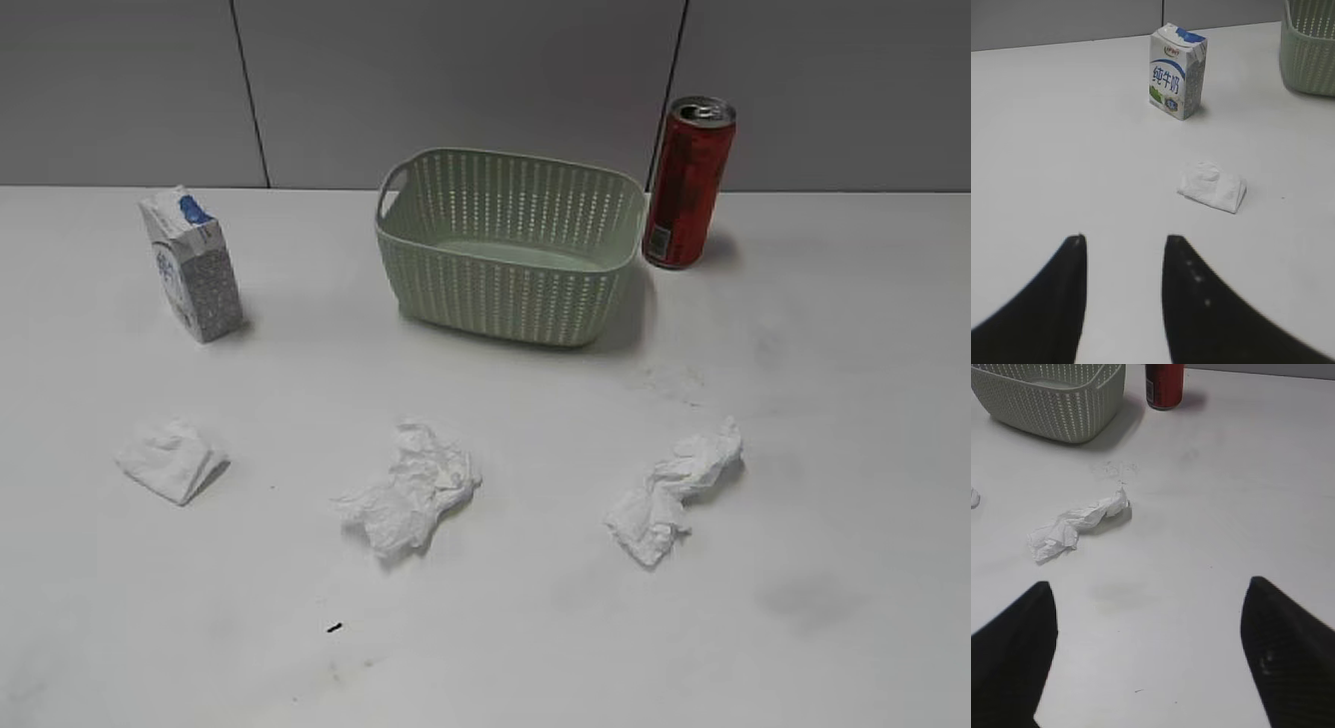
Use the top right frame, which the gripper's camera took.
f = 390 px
(1) how much sideways and how much vertical for the gripper to target the pale green basket @ [1331, 41]
[A] right by 243 millimeters, down by 36 millimeters [B] left by 243 millimeters, up by 36 millimeters [C] left by 243 millimeters, down by 36 millimeters [D] right by 243 millimeters, up by 36 millimeters
Solution: D
(2) In this picture, the white-and-blue milk carton @ [1176, 71] is left of the gripper or right?
[A] right [B] left
Solution: A
(3) Along the approach vector, what's the offset from the TCP to the white-and-blue milk carton @ [1176, 71]?
[A] 233 millimeters [B] 370 millimeters
Solution: B
